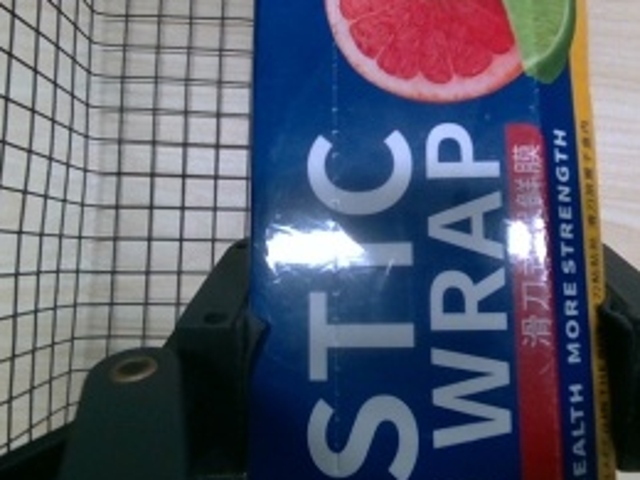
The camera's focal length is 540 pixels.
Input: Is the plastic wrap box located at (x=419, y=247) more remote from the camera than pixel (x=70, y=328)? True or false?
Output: False
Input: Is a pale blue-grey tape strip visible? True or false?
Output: False
